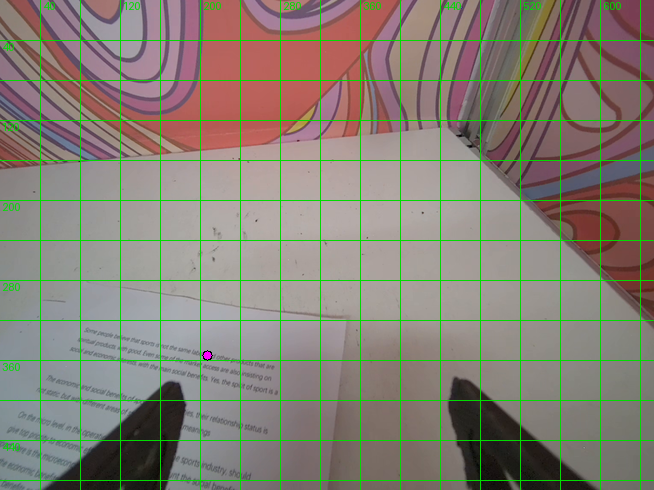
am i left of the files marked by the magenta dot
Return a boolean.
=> false
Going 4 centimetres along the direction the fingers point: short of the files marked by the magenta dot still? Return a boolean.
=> true
